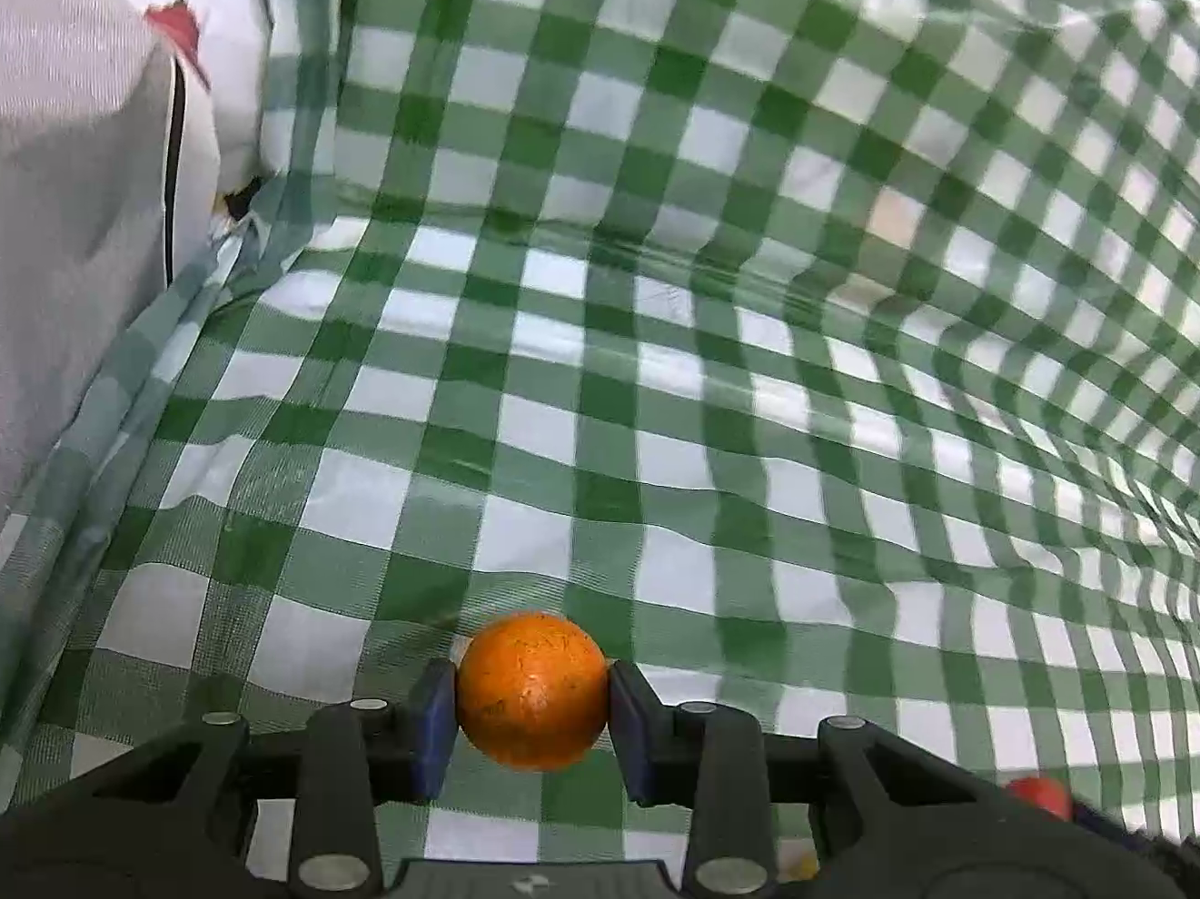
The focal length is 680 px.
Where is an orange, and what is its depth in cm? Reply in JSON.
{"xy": [532, 703], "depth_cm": 13.8}
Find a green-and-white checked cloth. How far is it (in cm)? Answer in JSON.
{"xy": [794, 301], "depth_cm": 37.6}
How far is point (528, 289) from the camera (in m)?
0.338
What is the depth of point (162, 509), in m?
0.212
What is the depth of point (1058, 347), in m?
0.380
